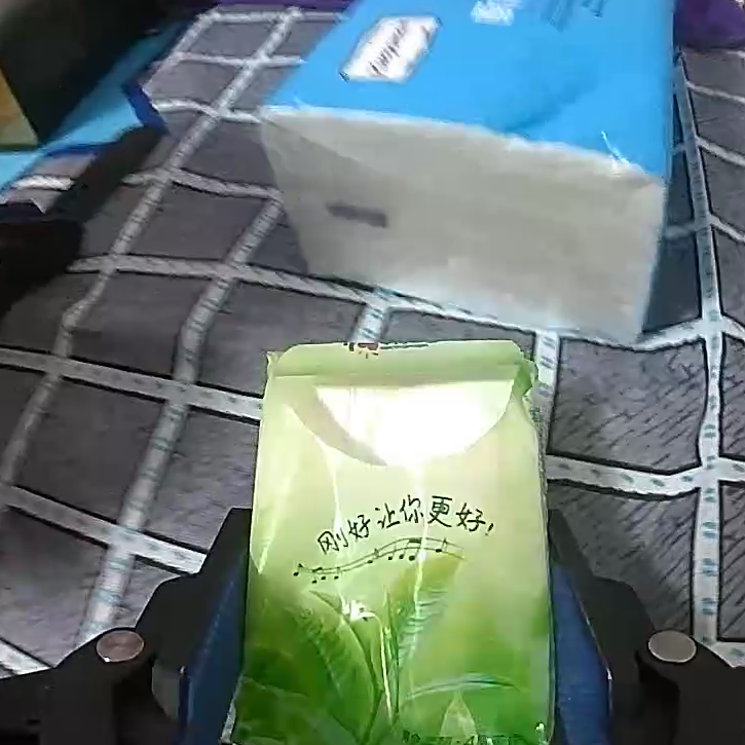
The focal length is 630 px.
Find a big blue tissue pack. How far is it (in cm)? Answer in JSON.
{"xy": [471, 144], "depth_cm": 11.5}
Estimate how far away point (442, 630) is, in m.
0.091
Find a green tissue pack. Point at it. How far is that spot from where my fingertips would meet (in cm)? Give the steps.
Where the fingertips would meet: at (400, 537), depth ~ 12.9 cm
Green tissue pack: at (396, 589), depth ~ 9.4 cm
Ahead = object depth - fingertip depth = 9.4 - 12.9 = -3.5 cm
Right of the fingertips ~ -0.1 cm
Down from the fingertips ~ -0.1 cm
Straight-line distance = sqrt(ahead**2 + right**2 + down**2) = sqrt((-3.5)**2 + (-0.1)**2 + (-0.1)**2) = 3.5 cm
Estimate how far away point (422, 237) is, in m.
0.141
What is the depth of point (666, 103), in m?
0.116
